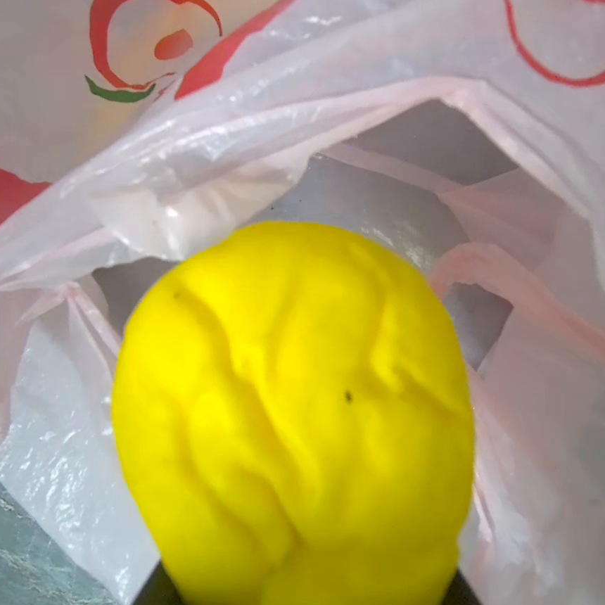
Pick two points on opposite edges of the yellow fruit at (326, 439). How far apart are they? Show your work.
Physical size: about 5.3 cm
Endpoints: (129, 486), (470, 405)
Size in the image = sqrt((470 - 129)^2 + (486 - 405)^2) = 350 px
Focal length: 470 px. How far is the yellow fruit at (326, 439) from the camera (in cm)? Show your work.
Distance from the camera = focal length * physical size / size in the image = 470 * 5.3 / 350 = 7.1 cm
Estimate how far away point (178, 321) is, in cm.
7.2
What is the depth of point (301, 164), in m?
0.091
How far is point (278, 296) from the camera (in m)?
0.072
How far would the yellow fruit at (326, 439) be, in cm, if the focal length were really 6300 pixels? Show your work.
Distance from the camera = focal length * physical size / size in the image = 6300 * 5.3 / 350 = 95.4 cm
